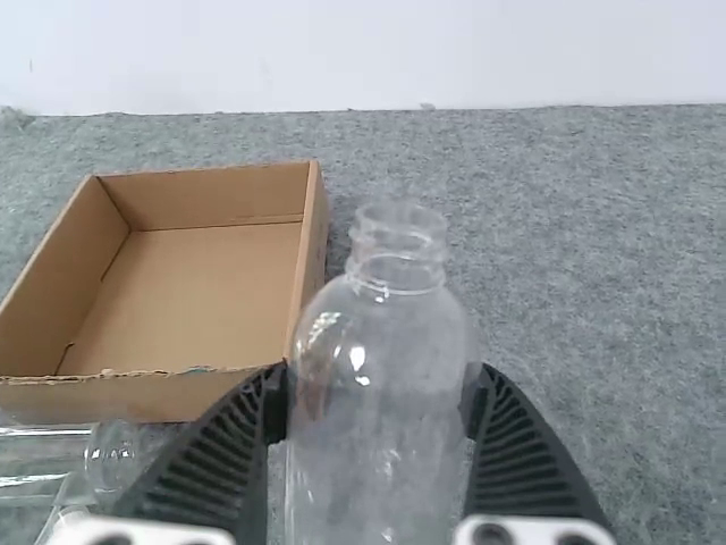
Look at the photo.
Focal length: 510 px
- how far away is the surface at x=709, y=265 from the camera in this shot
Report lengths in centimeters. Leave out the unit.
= 30.0
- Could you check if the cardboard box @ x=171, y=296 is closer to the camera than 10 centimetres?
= no
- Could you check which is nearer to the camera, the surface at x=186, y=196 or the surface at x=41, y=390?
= surface at x=41, y=390
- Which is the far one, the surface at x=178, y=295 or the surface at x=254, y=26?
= surface at x=254, y=26
